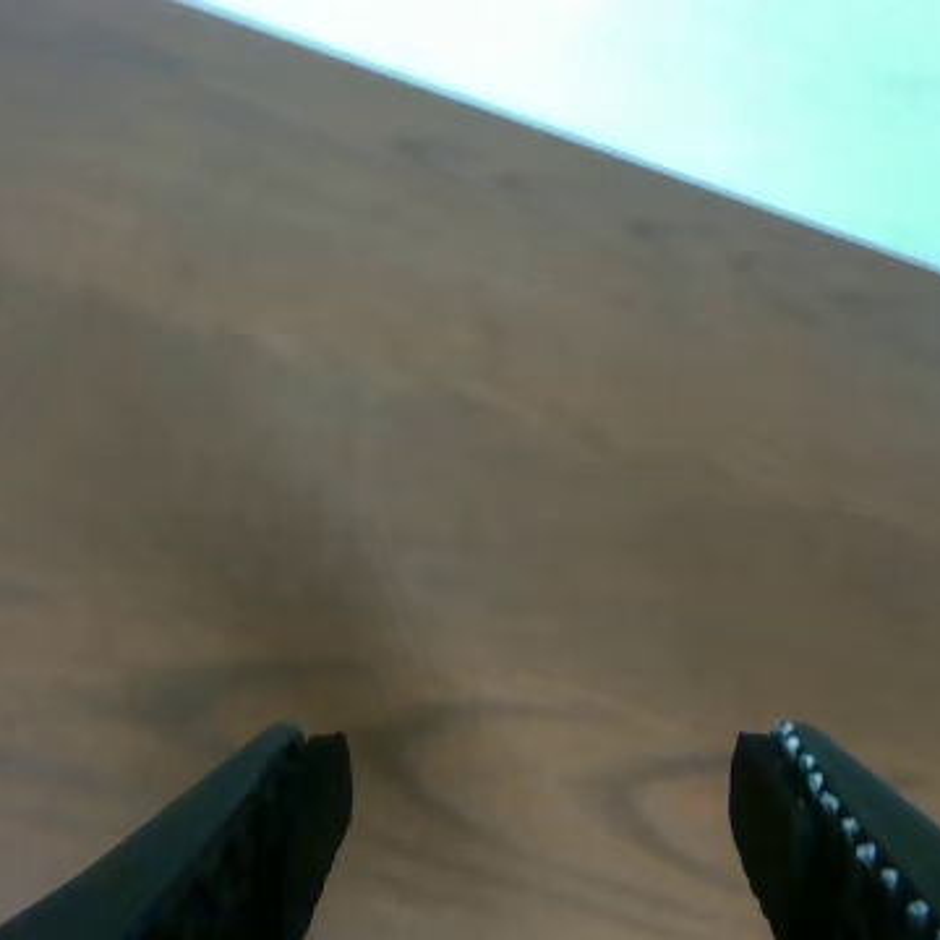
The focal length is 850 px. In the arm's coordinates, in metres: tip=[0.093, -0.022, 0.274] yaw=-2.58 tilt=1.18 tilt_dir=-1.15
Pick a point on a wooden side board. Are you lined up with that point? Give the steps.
Wooden side board: at (267, 400)
Where the gripper would land, going straight down: below the image
Error right in the image ≈ -0.066 m
Error up in the image ≈ 0.298 m
Image right, in the arm's axes = (cos(yaw), sin(yaw)) = (cos(-2.58), sin(-2.58)) = (-0.846, -0.533)
Image up, in the arm's axes = (-sin(yaw), cos(yaw)) = (0.533, -0.846)
Move = error right · image right + error up · image up = -0.066 · (-0.846, -0.533) + 0.298 · (0.533, -0.846) = (0.215, -0.217) m
Target = tip + move = (0.093, -0.022) + (0.215, -0.217) = (0.308, -0.239) m
Length of the move = √(0.215² + (-0.217)²) = 0.305 m
Lined up (within 0.02 m)? 0.305 ≥ 0.02, so no
